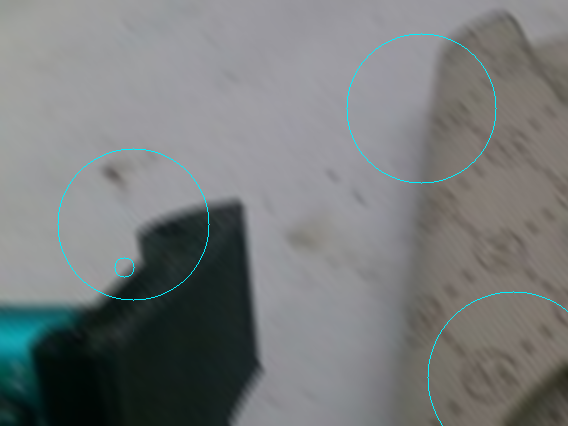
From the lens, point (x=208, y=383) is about 9 cm away.
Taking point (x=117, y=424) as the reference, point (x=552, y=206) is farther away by 5 cm.
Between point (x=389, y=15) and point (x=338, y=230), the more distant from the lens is point (x=389, y=15).
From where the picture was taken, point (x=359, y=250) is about 16 cm away.
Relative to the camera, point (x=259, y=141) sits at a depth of 19 cm.
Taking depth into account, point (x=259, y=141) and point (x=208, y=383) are 10 cm apart.
